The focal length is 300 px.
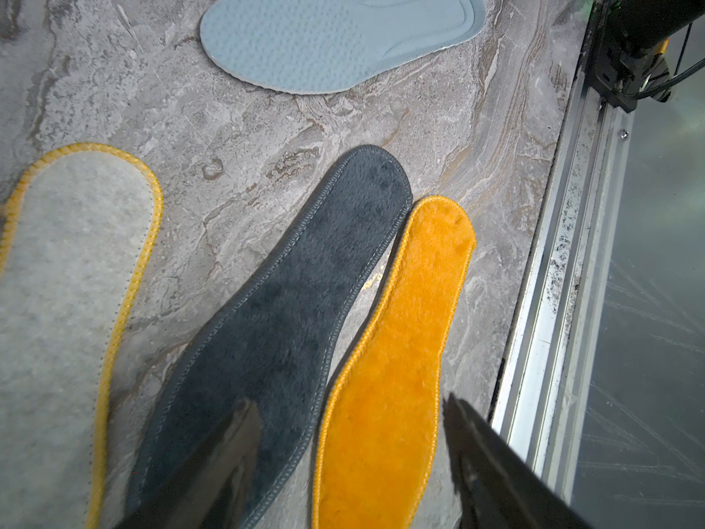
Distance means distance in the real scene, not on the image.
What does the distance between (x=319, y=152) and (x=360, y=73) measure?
0.068 metres

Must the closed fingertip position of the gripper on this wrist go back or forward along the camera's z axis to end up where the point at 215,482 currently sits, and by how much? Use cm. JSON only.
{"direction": "back", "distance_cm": 2.6}

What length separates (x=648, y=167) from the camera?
0.328 meters

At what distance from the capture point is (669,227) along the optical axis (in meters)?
0.326

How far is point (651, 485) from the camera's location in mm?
268

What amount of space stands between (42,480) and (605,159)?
0.484m

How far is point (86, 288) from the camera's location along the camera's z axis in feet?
0.497

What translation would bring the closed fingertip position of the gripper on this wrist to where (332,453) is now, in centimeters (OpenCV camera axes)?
(-1.3, 5.9, 8.3)

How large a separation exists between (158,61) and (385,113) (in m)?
0.152

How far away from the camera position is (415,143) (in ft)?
0.758

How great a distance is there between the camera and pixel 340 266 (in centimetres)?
19.5

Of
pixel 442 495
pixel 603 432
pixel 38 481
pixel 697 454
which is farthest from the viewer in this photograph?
pixel 697 454

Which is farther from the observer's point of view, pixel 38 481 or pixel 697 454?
pixel 697 454

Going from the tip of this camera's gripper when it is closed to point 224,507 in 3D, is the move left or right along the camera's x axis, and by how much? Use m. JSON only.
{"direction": "left", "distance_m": 0.035}

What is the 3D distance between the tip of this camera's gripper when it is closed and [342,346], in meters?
0.097

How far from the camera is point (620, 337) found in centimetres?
27.9

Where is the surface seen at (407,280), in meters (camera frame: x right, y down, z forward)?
(0.039, 0.010, 0.209)

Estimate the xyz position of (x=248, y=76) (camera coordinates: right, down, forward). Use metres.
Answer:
(-0.068, -0.116, 0.189)

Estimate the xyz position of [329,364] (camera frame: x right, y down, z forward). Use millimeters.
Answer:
(-14, 58, 187)

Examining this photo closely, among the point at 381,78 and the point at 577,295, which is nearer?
the point at 381,78

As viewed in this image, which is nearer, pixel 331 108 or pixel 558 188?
pixel 331 108

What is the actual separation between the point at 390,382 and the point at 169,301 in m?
0.140

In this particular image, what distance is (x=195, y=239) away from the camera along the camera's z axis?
0.567 ft

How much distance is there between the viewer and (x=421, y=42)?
24.0 cm

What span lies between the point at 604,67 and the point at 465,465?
421 millimetres

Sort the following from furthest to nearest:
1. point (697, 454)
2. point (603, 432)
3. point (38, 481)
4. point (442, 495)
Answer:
point (697, 454)
point (603, 432)
point (442, 495)
point (38, 481)

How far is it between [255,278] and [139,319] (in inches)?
2.44
